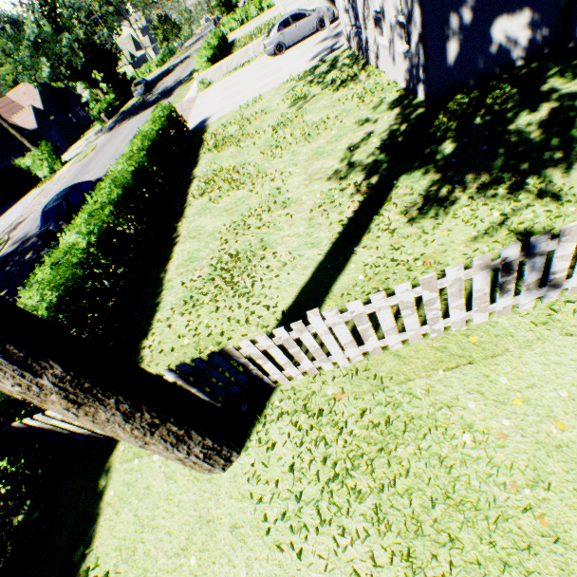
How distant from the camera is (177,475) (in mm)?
4416

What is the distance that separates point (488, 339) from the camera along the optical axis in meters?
3.78

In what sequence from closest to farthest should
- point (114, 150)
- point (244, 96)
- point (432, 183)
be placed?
point (432, 183), point (244, 96), point (114, 150)

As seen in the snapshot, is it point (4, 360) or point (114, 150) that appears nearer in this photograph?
point (4, 360)

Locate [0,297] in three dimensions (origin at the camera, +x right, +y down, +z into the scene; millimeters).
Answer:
(-2154, 69, 2316)

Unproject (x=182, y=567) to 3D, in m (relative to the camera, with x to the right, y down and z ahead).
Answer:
(-1.26, 3.34, 3.64)

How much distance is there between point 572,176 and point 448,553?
5573mm

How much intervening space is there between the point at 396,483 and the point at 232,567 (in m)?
2.08

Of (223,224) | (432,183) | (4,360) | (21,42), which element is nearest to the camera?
(4,360)

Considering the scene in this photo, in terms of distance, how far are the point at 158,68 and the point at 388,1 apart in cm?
7343

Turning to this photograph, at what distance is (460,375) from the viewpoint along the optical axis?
12.0ft

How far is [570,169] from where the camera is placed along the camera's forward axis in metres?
4.86

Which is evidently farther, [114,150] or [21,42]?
[21,42]

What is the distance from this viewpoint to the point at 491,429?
320cm

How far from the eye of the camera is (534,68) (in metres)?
7.08

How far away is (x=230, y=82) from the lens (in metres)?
22.2

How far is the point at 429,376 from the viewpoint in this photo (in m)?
3.80

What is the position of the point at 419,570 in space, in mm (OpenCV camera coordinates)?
(1218, 2613, 2767)

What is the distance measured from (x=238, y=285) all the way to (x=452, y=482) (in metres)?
4.92

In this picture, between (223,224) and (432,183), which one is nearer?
(432,183)

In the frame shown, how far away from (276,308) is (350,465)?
290cm

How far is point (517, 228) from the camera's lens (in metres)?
4.59

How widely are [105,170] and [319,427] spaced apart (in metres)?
23.2
